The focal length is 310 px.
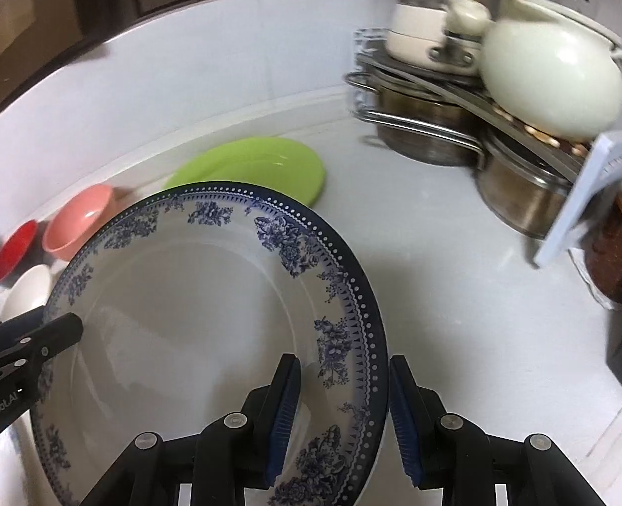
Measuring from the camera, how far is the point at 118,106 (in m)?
0.343

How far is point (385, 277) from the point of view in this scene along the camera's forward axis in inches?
10.89

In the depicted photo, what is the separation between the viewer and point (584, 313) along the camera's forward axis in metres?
0.221

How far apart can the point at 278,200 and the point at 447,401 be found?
0.186 m

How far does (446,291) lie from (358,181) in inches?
7.18

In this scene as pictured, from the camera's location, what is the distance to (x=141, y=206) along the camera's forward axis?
0.180 metres

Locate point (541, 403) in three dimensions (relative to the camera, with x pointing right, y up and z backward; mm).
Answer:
(189, -121, -177)

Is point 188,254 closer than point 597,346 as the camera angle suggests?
Yes

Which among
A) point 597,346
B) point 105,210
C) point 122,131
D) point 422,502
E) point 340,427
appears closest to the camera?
point 340,427

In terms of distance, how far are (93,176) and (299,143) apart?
1.090ft

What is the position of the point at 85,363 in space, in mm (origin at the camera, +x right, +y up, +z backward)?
(-137, -61, -138)

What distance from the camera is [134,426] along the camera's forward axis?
0.119 m

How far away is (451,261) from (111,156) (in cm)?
49.1

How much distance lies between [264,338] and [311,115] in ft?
1.421

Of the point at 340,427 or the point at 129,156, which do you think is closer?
the point at 340,427

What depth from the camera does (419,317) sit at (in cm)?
24.6

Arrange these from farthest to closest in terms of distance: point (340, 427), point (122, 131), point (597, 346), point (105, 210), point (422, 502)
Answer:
point (122, 131), point (105, 210), point (597, 346), point (422, 502), point (340, 427)

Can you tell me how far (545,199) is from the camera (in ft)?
0.817

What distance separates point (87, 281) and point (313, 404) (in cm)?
16.2

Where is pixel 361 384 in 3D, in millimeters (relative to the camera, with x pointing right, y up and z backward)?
(18, -49, -106)

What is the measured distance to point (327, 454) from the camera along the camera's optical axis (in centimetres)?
9.5

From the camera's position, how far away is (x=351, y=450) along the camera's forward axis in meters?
0.092

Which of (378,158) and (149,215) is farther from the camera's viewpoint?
(378,158)
